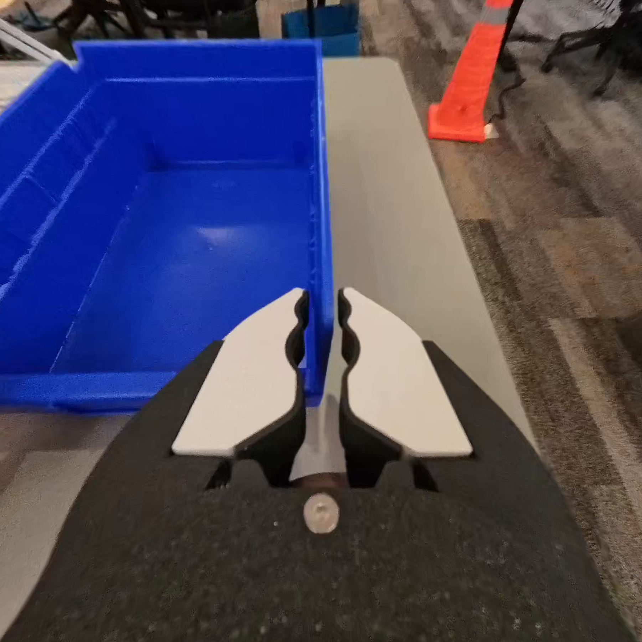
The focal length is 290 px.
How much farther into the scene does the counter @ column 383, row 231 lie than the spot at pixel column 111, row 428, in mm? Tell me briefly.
Roughly 83 mm.

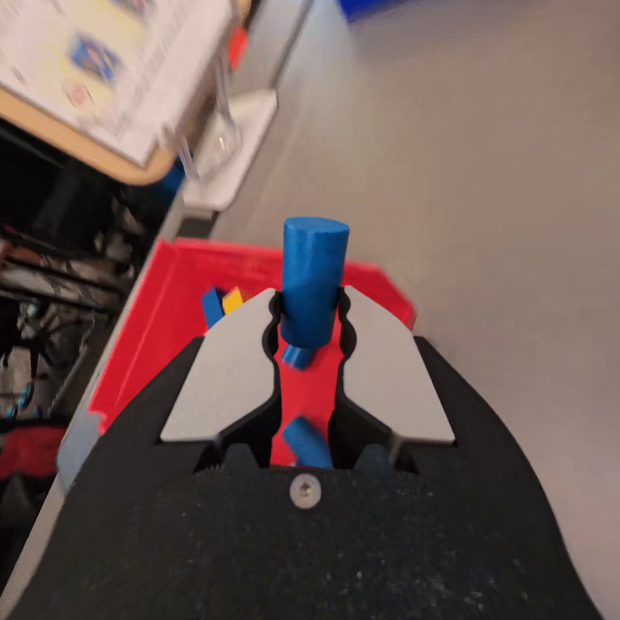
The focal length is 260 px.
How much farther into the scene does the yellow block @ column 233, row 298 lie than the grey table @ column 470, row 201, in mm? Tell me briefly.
Roughly 79 mm.

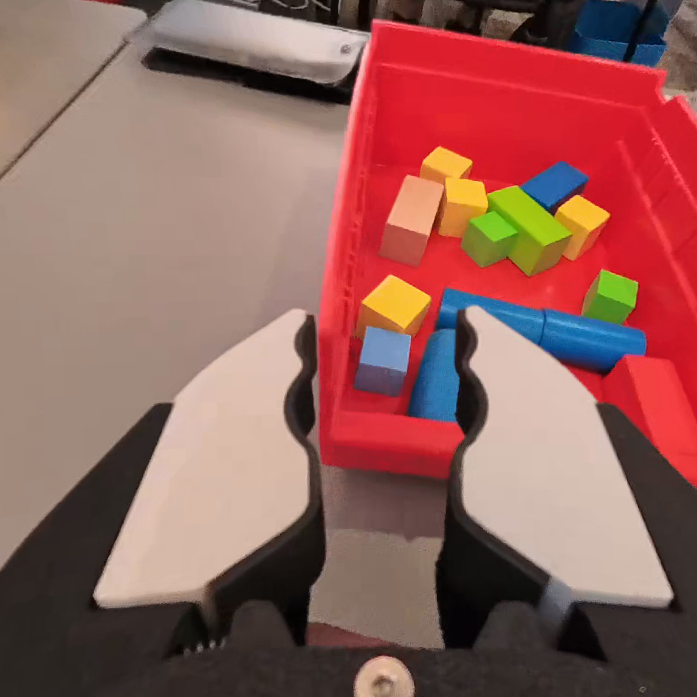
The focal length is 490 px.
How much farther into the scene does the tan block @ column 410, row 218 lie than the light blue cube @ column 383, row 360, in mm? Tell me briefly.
Roughly 68 mm.

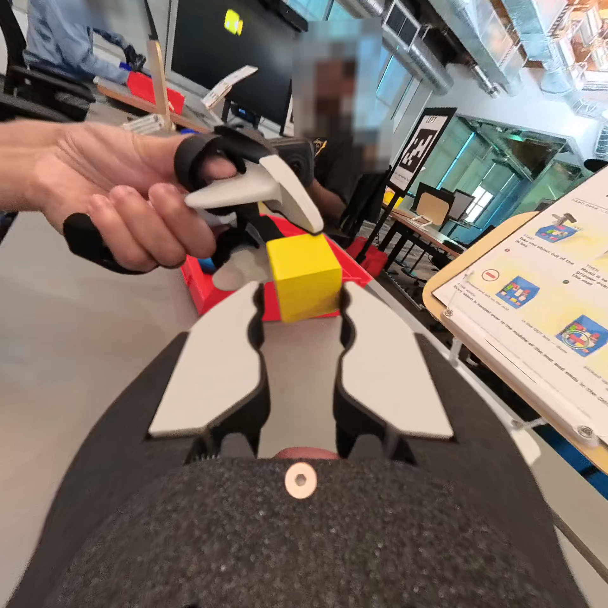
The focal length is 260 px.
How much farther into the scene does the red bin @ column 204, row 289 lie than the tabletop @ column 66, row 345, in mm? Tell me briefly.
Roughly 76 mm.

